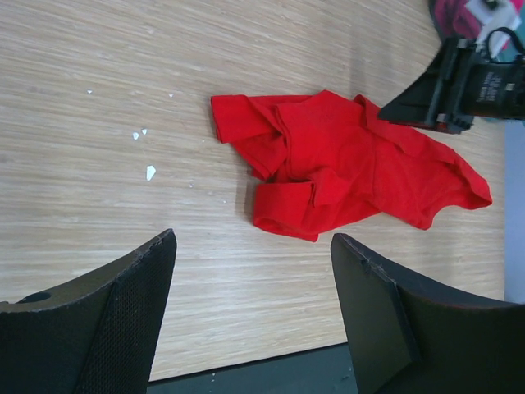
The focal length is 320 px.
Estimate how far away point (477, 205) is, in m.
0.611
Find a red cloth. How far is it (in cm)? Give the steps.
Pixel: (336, 166)
Endpoints: (348, 100), (354, 222)
Span in the image = √((354 - 348)² + (222 - 100)²) = 122 px
True span ≈ 17.6 cm
Depth = focal length × true span / span in the image = 320 × 17.6 / 122 = 46.2 cm
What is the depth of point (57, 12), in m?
0.309
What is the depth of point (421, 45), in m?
0.582
